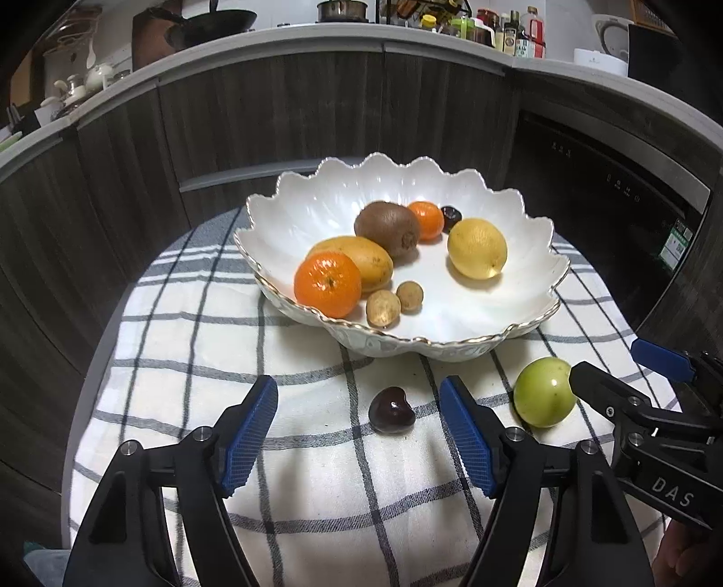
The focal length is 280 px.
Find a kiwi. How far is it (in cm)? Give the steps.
Location: (390, 225)
Edge pixels: (362, 209), (417, 243)
Size in the image = √((417 - 362)² + (243 - 209)²) = 65 px
Actual size ≈ 5.8 cm
Distance = focal length × actual size / size in the image = 280 × 5.8 / 65 = 25.0 cm
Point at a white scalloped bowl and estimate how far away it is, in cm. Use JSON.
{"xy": [465, 316], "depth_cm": 21.5}
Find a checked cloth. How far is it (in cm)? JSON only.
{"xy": [337, 502], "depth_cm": 12.7}
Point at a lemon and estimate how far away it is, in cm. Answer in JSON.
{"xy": [475, 245], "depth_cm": 21.3}
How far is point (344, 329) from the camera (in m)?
0.133
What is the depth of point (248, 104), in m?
0.517
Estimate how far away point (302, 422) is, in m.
0.161
